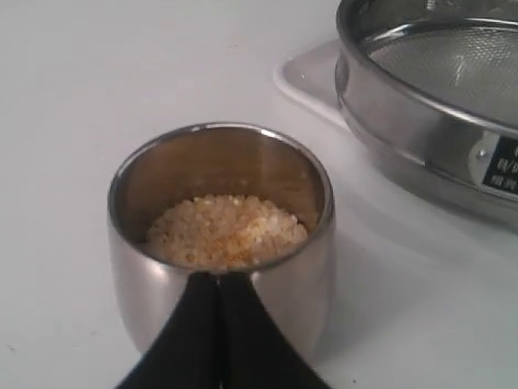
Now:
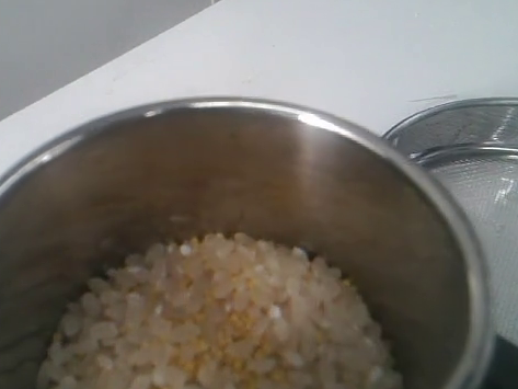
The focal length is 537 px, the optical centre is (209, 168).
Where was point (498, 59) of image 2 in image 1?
out of view
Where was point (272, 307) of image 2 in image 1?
moved
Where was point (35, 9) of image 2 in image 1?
out of view
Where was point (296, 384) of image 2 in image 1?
on the gripper
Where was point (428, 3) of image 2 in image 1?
out of view
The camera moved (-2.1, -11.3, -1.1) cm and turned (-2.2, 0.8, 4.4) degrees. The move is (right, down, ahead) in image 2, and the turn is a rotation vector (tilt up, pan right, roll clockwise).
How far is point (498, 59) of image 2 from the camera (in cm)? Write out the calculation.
In image 1: out of view, so can't triangulate
Depth ≈ 46.7 cm
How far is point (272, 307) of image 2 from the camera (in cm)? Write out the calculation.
In image 1: it moved, so can't triangulate
Depth ≈ 9.7 cm
